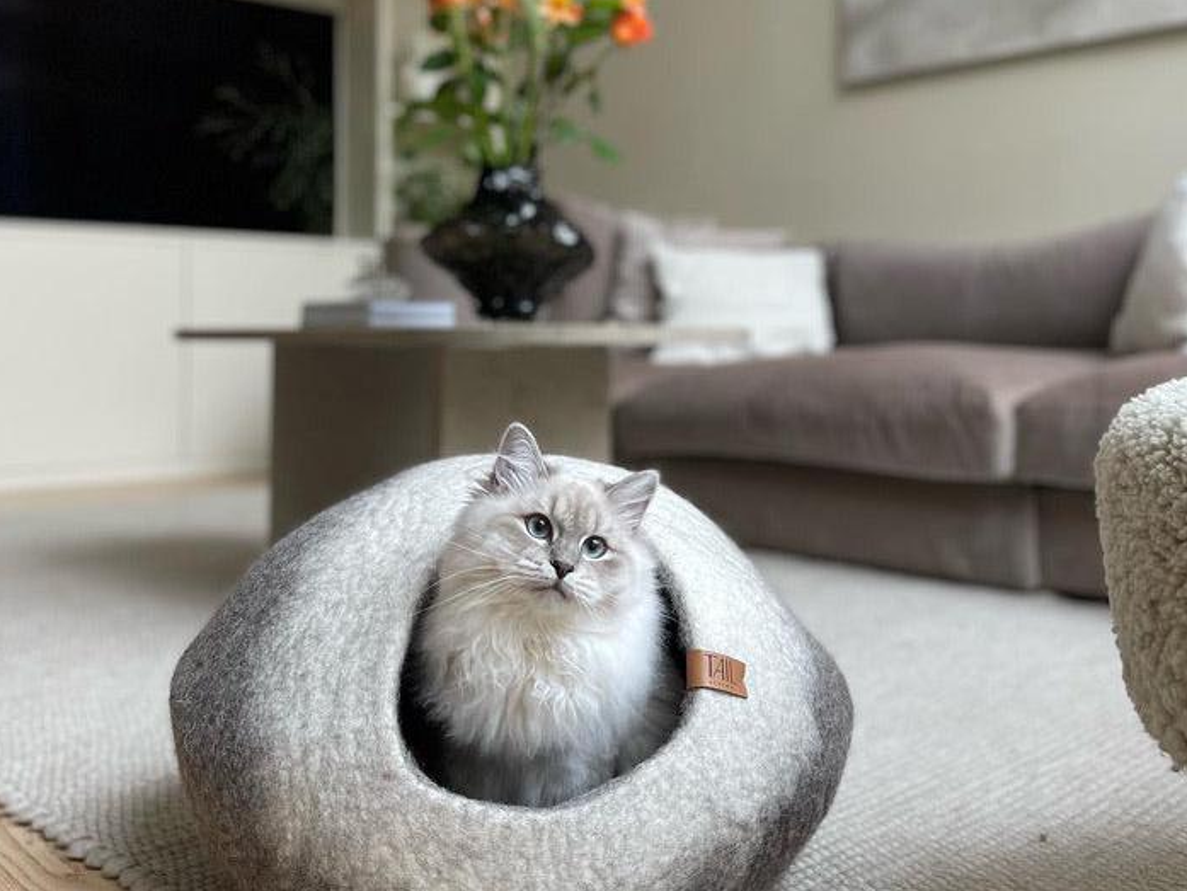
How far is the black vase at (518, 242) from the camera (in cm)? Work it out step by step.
Endpoints: (484, 169), (578, 277)
Real size ≈ 26.7 cm
Size in pixels = √((578 - 484)² + (277 - 169)²) = 143 px
Focal length ≈ 1280 px
Distance = focal length · real size / size in pixels = 1280 · 26.7 / 143 = 239.0 cm
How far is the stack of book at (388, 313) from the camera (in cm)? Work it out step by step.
Endpoints: (302, 313), (456, 313)
Real size ≈ 27.2 cm
Size in pixels = 456 - 302 = 154 px
Distance = focal length · real size / size in pixels = 1280 · 27.2 / 154 = 226.1 cm
